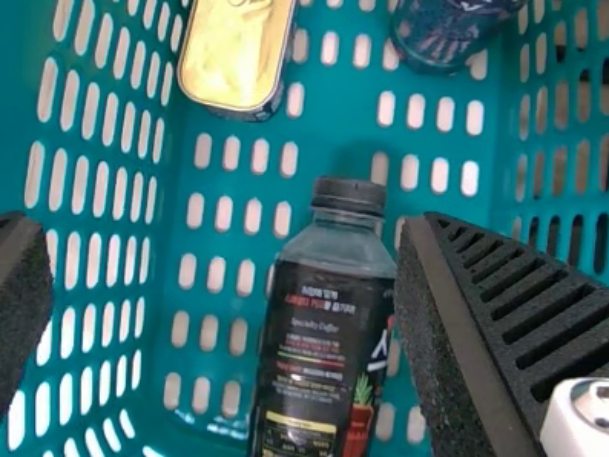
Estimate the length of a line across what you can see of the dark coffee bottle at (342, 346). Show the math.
Physical size ≈ 6.1 cm
Edges: (263, 336), (386, 353)
Size in pixels = √((386 − 263)² + (353 − 336)²) = 124 px
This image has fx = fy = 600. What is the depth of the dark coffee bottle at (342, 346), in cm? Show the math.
Depth = focal length × physical size / size in pixels = 600 × 6.1 / 124 = 29.5 cm
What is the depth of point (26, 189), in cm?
23.1
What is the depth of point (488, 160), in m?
0.362
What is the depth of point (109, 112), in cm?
28.9
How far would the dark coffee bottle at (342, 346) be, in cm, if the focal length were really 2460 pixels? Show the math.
Depth = focal length × physical size / size in pixels = 2460 × 6.1 / 124 = 121.0 cm
